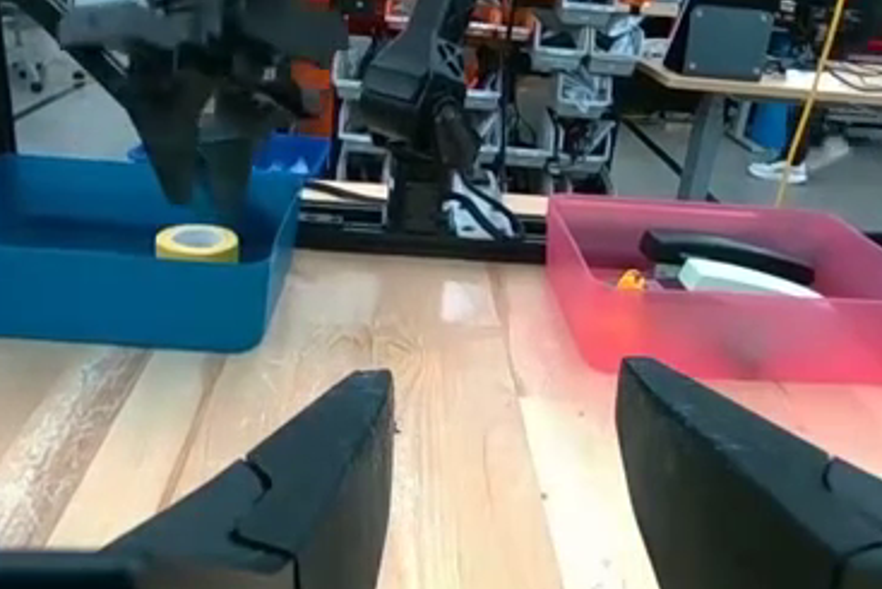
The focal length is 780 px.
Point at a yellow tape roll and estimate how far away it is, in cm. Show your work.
Pixel: (188, 241)
Opposite edges: (157, 240), (238, 245)
Span in pixels = √((238 - 157)² + (245 - 240)²) = 81 px
Physical span ≈ 6.2 cm
Depth = focal length · physical span / span in pixels = 780 · 6.2 / 81 = 59.7 cm
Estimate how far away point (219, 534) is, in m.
0.060
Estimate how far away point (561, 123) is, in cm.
228.0
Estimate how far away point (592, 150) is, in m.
2.275
